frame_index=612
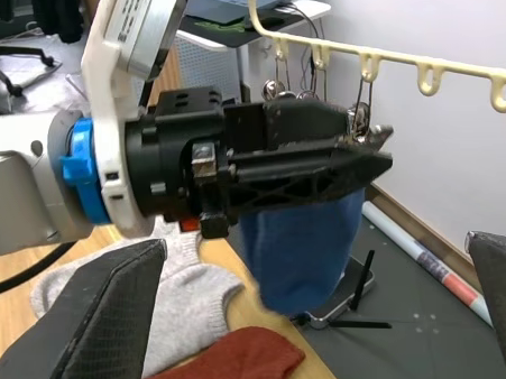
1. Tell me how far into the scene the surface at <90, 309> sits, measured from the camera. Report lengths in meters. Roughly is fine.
0.07 meters
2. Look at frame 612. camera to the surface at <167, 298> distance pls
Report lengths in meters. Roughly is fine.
0.42 meters
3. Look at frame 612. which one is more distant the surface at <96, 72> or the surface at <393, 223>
The surface at <393, 223>
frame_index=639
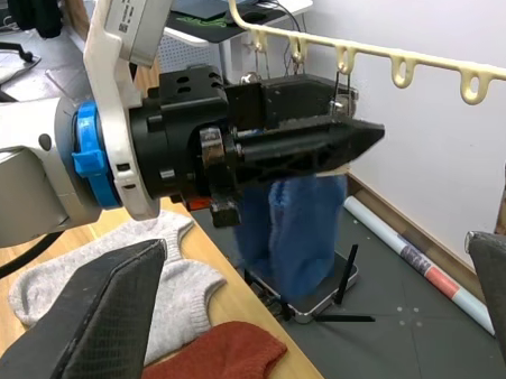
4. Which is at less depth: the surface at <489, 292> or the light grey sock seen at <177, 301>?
The surface at <489, 292>
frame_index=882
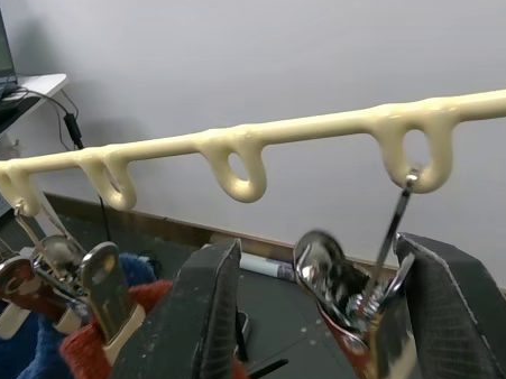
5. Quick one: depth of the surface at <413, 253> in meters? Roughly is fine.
0.09 meters
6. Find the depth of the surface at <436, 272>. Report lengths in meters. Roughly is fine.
0.08 meters
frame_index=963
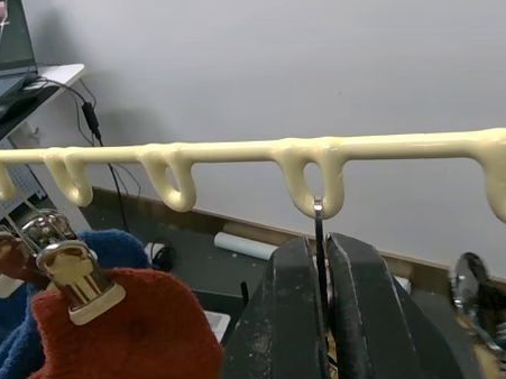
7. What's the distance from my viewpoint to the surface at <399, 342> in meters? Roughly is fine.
0.06 meters
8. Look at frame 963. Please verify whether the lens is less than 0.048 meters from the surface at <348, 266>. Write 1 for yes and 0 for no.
0
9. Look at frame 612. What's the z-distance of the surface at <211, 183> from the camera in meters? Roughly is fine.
0.18 meters
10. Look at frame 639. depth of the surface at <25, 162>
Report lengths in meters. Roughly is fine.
0.19 meters
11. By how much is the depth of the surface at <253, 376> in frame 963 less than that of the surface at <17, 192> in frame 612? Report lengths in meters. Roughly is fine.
0.12 meters
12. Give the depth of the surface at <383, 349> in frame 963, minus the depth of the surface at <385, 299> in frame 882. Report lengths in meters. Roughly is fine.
-0.04 meters
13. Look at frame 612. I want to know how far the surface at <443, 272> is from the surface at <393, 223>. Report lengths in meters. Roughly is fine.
0.21 meters
